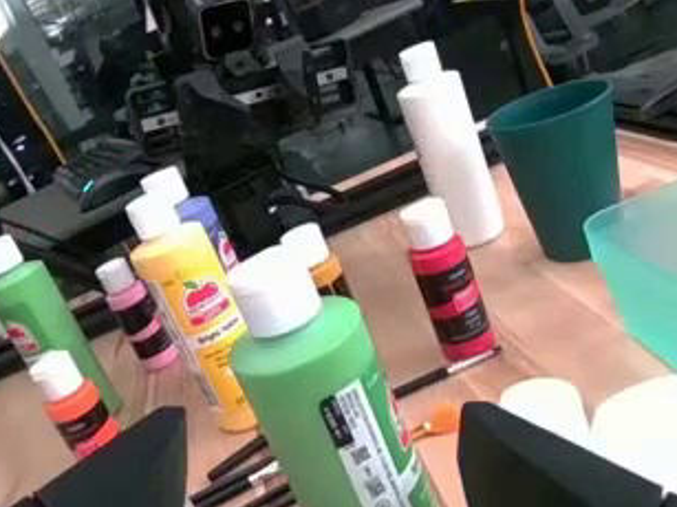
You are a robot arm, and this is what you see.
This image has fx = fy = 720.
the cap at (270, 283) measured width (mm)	26
